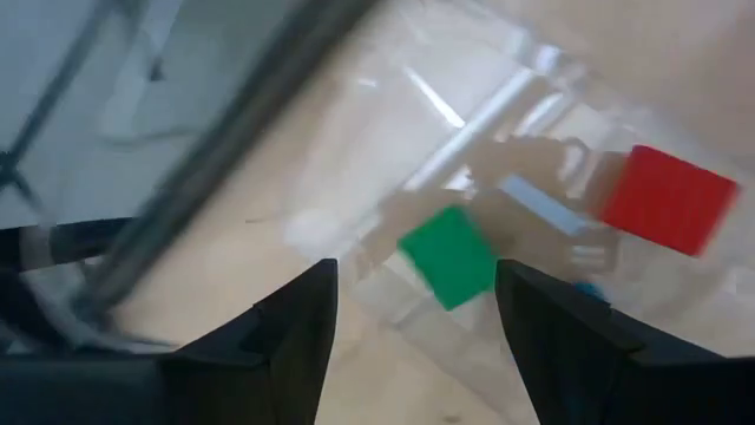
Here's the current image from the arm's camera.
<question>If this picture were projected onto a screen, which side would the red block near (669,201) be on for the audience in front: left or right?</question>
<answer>Right.</answer>
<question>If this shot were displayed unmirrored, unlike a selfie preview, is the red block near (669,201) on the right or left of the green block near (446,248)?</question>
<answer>Right.</answer>
